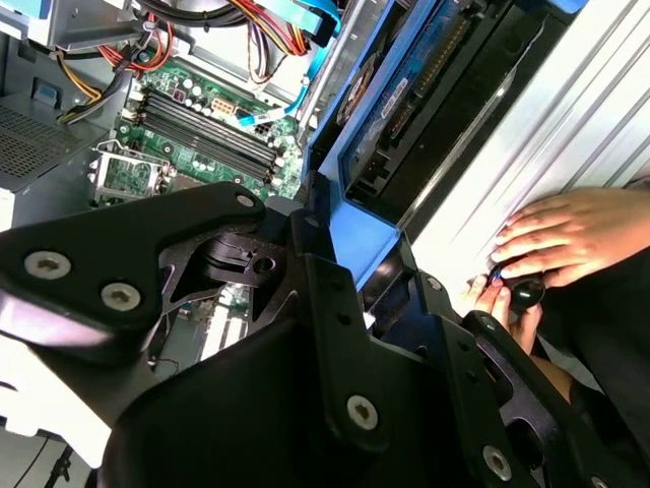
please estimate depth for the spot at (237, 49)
Around 366 millimetres
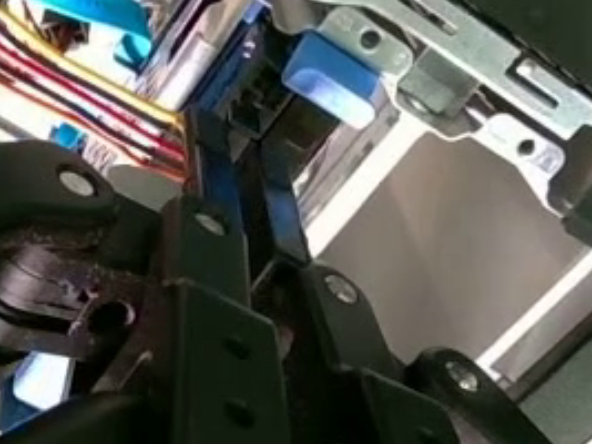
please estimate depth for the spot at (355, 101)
Around 153 millimetres
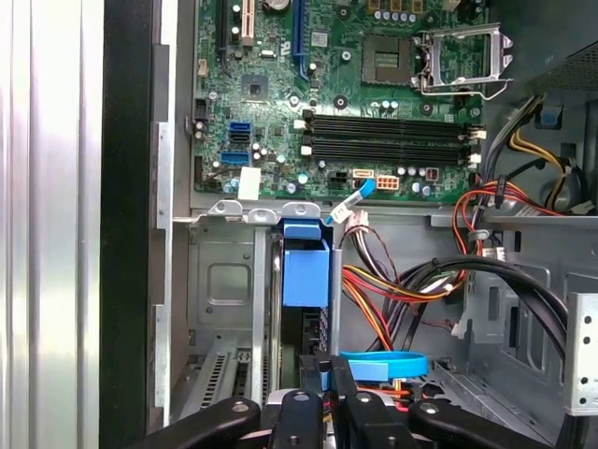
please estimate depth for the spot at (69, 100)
Around 307 millimetres
